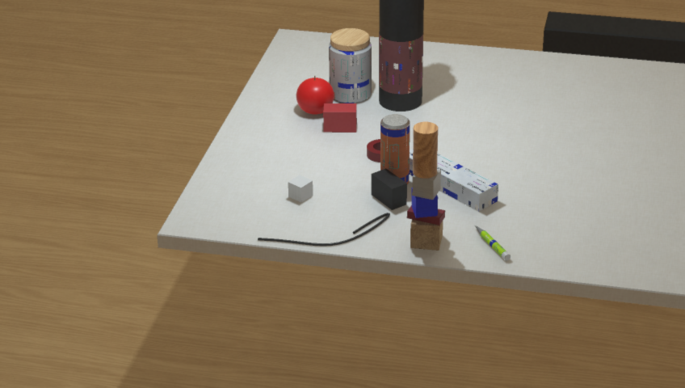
Input: Tell me how far into the scene the jar at [350, 65] sits, measured from the camera. Use feet.
Output: 9.7 ft
Input: Tell me how far into the scene the can at [395, 145] sits, measured from the camera. Use feet.
Output: 8.7 ft
Input: Tell me how far into the scene the marker at [493, 244] sits, measured from the camera. Use feet.
Output: 8.3 ft
Input: Tell me how far into the scene the cube at [426, 235] sits, measured from the camera. Use feet.
Output: 8.3 ft
Input: Tell me how far into the scene the point at [279, 106] sits, measured from the camera. Use feet.
Output: 9.8 ft
